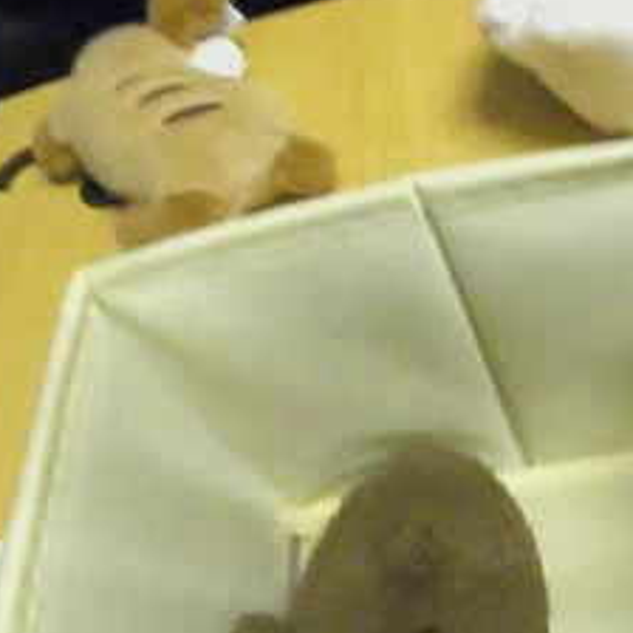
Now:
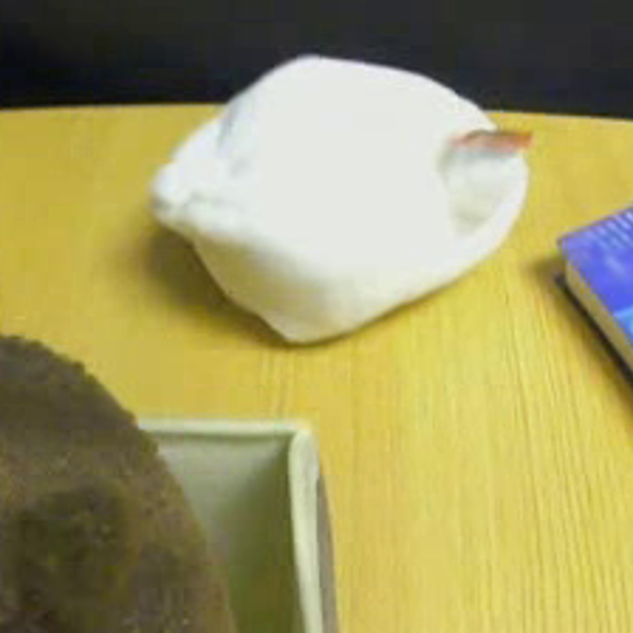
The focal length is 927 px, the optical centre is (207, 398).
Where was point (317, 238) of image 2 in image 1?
out of view
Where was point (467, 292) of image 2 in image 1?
out of view
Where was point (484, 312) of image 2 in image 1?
out of view
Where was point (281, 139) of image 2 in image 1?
out of view
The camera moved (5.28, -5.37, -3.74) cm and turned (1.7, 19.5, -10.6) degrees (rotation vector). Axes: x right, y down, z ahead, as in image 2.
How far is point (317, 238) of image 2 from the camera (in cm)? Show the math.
Match in image 1: out of view, so can't triangulate
Depth by eye: about 40.0 cm
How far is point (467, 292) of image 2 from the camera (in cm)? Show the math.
Match in image 1: out of view, so can't triangulate
Depth by eye: about 48.3 cm
